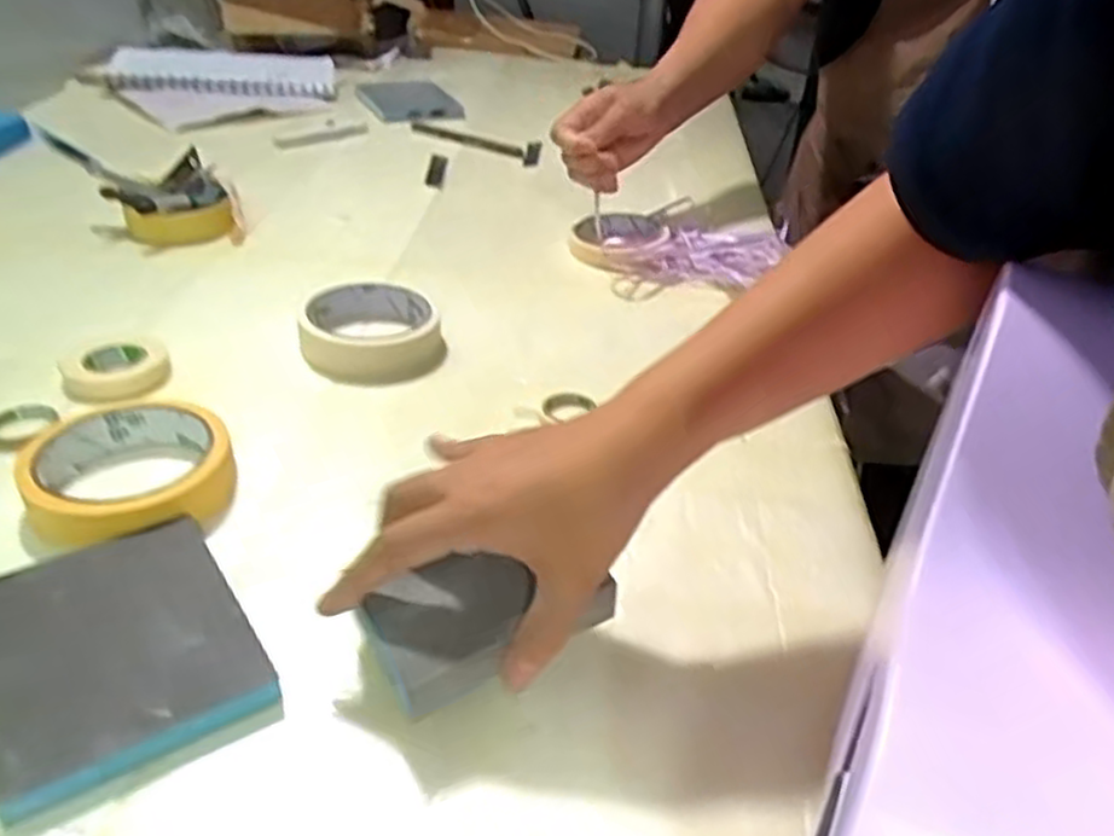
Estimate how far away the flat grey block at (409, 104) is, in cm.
103.7
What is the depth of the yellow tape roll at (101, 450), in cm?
44.8
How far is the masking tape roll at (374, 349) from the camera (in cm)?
58.8
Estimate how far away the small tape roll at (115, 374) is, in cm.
53.2
